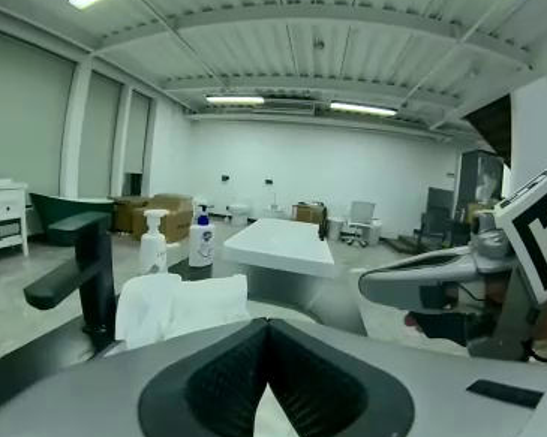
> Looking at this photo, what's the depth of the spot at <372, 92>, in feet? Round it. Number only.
11
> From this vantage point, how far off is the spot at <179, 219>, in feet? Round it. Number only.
10
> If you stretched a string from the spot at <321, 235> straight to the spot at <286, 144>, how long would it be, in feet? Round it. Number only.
11
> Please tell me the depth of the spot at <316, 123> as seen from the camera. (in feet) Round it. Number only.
15
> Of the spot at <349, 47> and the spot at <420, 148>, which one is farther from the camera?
spot at <420, 148>
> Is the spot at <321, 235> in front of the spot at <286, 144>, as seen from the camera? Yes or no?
Yes
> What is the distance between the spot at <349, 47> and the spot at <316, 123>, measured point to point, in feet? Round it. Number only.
7
